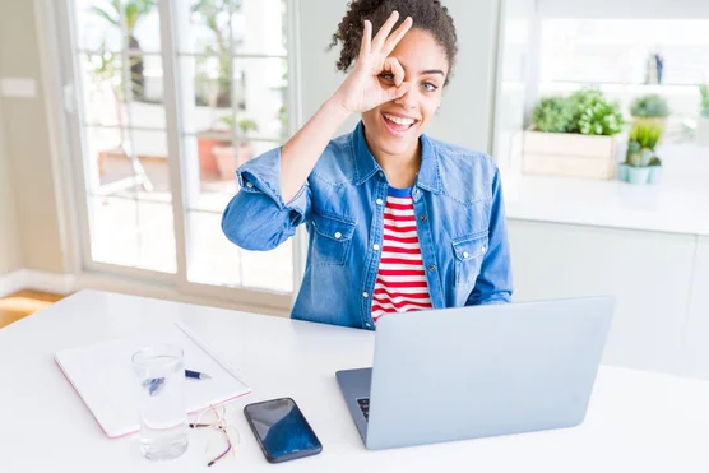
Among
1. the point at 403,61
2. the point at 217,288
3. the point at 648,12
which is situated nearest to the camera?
the point at 403,61

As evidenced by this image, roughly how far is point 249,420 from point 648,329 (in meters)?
1.67

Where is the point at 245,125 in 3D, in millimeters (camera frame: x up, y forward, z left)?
(614, 3903, 604)

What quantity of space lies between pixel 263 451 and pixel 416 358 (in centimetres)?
26

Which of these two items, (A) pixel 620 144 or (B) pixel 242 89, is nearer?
(A) pixel 620 144

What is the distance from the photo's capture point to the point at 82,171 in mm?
3528

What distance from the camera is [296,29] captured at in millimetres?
2666

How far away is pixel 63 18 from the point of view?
3357 mm

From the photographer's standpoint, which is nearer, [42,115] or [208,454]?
[208,454]

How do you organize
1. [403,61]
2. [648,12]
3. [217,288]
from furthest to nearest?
[217,288]
[648,12]
[403,61]

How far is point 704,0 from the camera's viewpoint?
2.63 metres

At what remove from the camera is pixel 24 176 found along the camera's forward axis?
3.58 metres

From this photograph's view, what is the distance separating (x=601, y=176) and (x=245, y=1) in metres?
1.69

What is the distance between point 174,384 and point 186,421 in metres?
0.06

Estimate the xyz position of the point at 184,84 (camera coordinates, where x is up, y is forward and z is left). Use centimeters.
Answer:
(70, 325, 79)

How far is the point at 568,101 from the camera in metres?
2.76

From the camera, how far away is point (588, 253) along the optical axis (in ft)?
7.60

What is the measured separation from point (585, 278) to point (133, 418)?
168 cm

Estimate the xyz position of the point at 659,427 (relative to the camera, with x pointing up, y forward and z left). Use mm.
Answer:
(-298, 1099, -476)

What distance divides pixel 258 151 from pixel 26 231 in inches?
52.4

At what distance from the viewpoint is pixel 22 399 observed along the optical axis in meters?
1.15

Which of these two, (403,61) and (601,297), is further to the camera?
(403,61)

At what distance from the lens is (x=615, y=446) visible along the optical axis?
1.05 m
